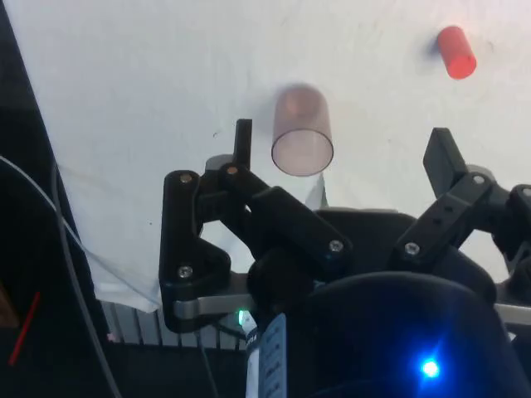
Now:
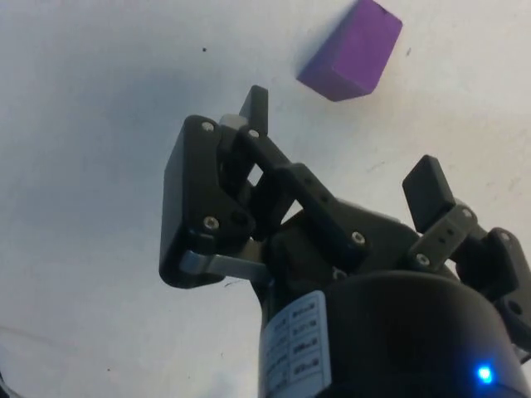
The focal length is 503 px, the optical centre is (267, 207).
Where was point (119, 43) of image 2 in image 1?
out of view
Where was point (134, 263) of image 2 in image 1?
[151, 120]
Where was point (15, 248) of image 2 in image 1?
[78, 115]
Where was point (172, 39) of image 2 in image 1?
out of view
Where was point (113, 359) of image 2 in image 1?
[152, 211]
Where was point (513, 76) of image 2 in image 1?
out of view
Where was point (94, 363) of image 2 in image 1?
[140, 216]
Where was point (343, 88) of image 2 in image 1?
out of view
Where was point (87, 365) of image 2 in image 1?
[136, 218]
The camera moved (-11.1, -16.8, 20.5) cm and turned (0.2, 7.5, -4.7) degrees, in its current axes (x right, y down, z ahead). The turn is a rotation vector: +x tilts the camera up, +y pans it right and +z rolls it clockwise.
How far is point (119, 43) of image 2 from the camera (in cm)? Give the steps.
Same point in image 1: out of view, so can't triangulate
Estimated depth: about 27.2 cm
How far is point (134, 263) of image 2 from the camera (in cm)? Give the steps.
Same point in image 1: (151, 120)
Lens distortion: small
Without the rotation = (151, 120) rotated by (-0.2, -7.5, 4.7) degrees = (87, 106)
Parallax in y = 106 - 263 = -157 px
Pixels from centre = 106 - 207 = -101 px
Depth = (focal length * move down - pixels from centre * move ahead) / parallax = (503 * (-16.8) - (-101) * 20.5) / (-157) = (-8450.4 - (-2070.5)) / (-157) = -6379.9 / (-157) = 40.6 cm
